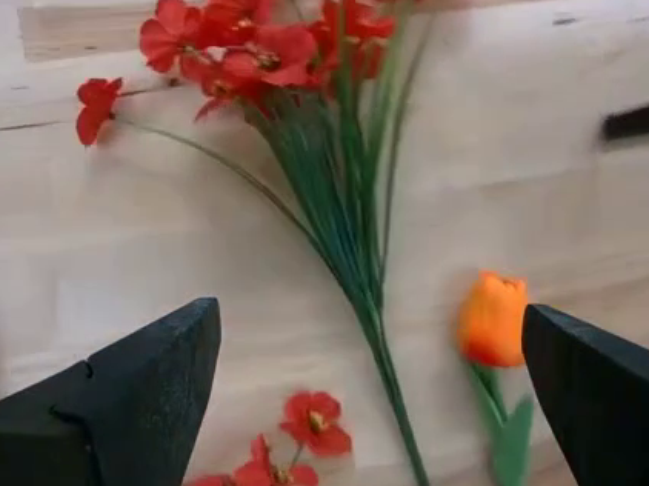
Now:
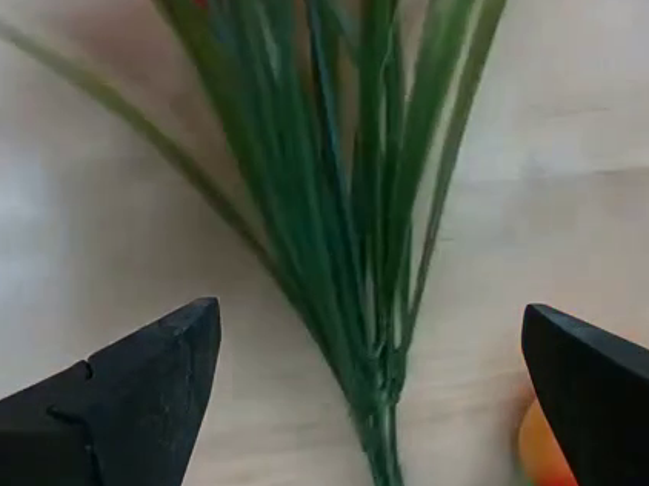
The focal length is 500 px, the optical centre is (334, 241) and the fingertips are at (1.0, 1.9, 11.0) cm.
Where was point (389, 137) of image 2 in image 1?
[359, 173]
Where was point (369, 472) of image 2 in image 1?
[374, 360]
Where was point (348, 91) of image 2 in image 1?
[339, 156]
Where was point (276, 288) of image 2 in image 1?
[314, 253]
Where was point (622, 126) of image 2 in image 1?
[488, 161]
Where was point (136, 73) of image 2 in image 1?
[246, 156]
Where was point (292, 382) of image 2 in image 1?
[323, 307]
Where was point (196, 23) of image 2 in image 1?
[273, 134]
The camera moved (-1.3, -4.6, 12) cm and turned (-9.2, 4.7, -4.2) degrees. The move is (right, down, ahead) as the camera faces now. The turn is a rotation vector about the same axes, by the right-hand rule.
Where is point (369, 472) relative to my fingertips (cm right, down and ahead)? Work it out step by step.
In image 1: (374, 360)
Lens distortion: small
With the camera's turn undone = (374, 360) rotated by (9.2, -4.7, 4.2) degrees = (327, 278)
Shift in y = 278 - 472 = -194 px
Pixels from centre = 278 - 241 = 37 px
Depth = (focal length * move down - pixels from centre * move ahead) / shift = (500 * (-4.6) - 37 * 12) / (-194) = (-2300 - 444) / (-194) = -2744 / (-194) = 14.1 cm
Right of the camera = (x - centre x) * depth / focal length = (369 - 334) * 14.1 / 500 = 1.0 cm
Down from the camera = (y - centre y) * depth / focal length = (472 - 241) * 14.1 / 500 = 6.5 cm
From the fingertips = (right, down, depth) - fingertips = (1.0, 6.5, 14.1) - (1.0, 1.9, 11.0) = (0.0, 4.6, 3.1) cm
Between the fingers? no
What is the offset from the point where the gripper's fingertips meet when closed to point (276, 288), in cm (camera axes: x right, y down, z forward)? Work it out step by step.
In image 1: (314, 253)
Lens distortion: small
With the camera's turn undone = (314, 253) rotated by (9.2, -4.7, 4.2) degrees = (274, 169)
Shift in y = 169 - 288 = -119 px
Pixels from centre = 169 - 241 = -72 px
Depth = (focal length * move down - pixels from centre * move ahead) / shift = (500 * (-4.6) - (-72) * 12) / (-119) = (-2300 - (-864)) / (-119) = -1436 / (-119) = 12.1 cm
Right of the camera = (x - centre x) * depth / focal length = (276 - 334) * 12.1 / 500 = -1.4 cm
Down from the camera = (y - centre y) * depth / focal length = (288 - 241) * 12.1 / 500 = 1.1 cm
From the fingertips = (right, down, depth) - fingertips = (-1.4, 1.1, 12.1) - (1.0, 1.9, 11.0) = (-2.4, -0.8, 1.1) cm
Between the fingers? maybe
